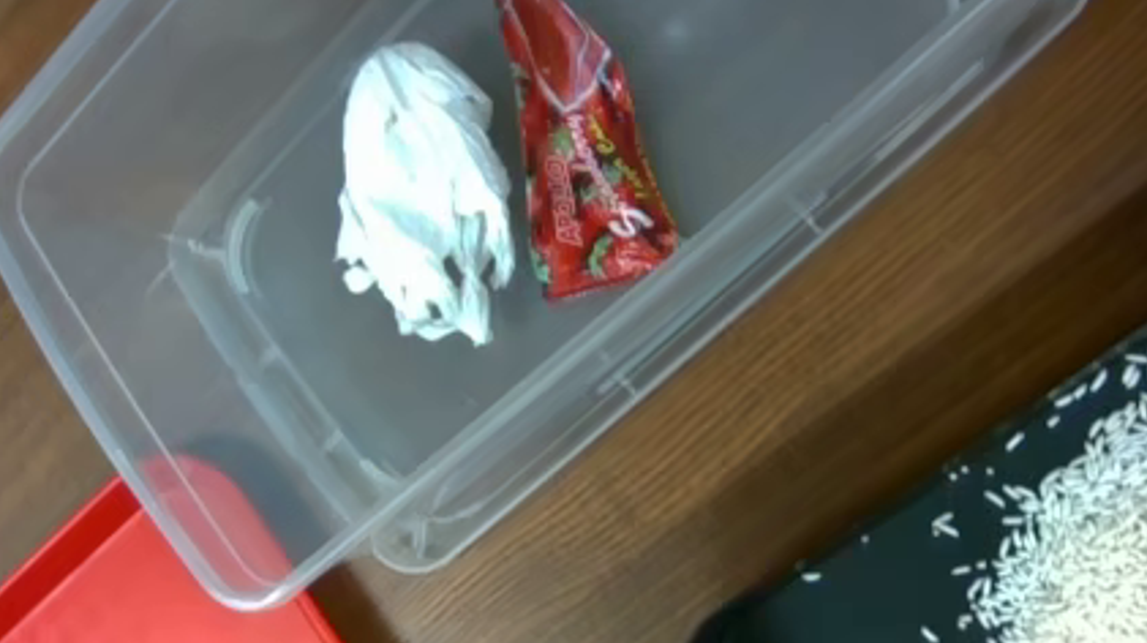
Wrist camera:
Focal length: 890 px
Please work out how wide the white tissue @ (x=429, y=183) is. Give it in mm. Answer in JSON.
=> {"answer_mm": 59}
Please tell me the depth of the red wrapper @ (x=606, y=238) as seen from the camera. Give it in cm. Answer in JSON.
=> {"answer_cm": 30.2}
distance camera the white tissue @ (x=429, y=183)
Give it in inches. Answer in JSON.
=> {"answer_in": 12.4}
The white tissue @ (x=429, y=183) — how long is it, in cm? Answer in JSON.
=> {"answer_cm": 10.1}
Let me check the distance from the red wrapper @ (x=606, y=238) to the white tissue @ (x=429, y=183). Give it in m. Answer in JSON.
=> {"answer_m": 0.068}
